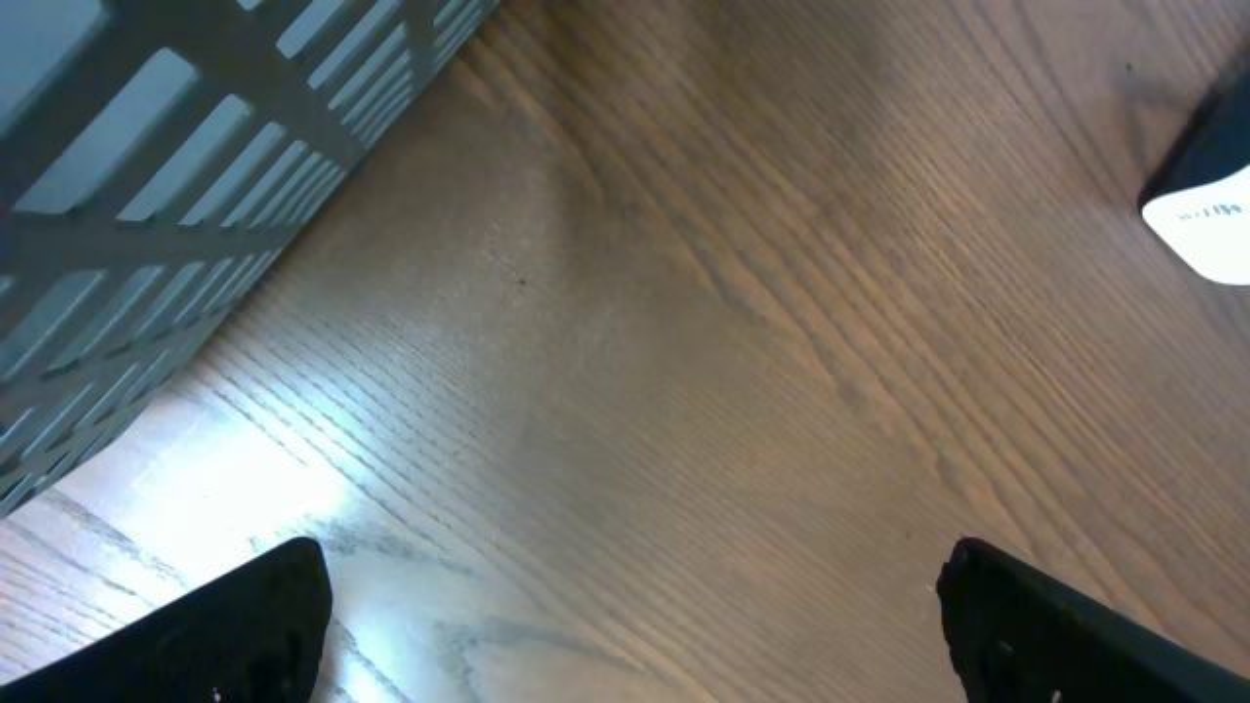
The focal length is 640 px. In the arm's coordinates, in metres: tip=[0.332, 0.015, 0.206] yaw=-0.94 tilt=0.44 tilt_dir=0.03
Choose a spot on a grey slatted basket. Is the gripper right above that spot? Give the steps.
Grey slatted basket: pixel (198, 110)
Going straight down, the gripper lands at: (511, 380)
Error right in the picture ≈ -0.067 m
Error up in the picture ≈ 0.074 m
Picture right, in the arm's axes = (cos(yaw), sin(yaw)) = (cos(-0.94), sin(-0.94)) = (0.590, -0.808)
Picture up, in the arm's axes = (-sin(yaw), cos(yaw)) = (0.808, 0.590)
Move = error right × picture right + error up × picture up = -0.067 × (0.590, -0.808) + 0.074 × (0.808, 0.590) = (0.020, 0.098) m
New position = tip + move = (0.332, 0.015) + (0.020, 0.098) = (0.352, 0.113) m
Distance to move = √(0.020² + 0.098²) = 0.100 m
Lined up (within 0.02 m)? 0.100 ≥ 0.02, so no
